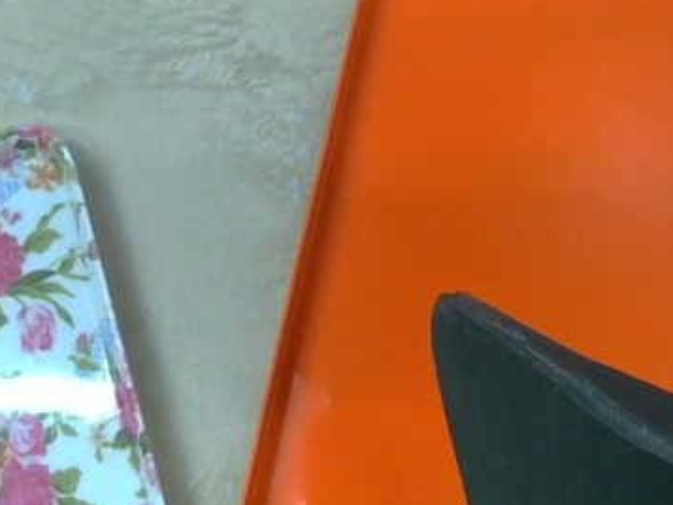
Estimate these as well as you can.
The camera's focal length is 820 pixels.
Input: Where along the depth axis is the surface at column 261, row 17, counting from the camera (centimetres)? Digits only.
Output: 34
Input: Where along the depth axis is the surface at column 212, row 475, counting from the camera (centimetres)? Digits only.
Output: 29
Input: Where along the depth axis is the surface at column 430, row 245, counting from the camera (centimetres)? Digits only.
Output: 31
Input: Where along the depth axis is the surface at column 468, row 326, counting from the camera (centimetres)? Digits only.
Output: 14
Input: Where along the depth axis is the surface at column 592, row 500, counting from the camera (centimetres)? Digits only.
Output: 10
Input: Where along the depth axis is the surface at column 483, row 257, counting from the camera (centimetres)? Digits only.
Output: 31
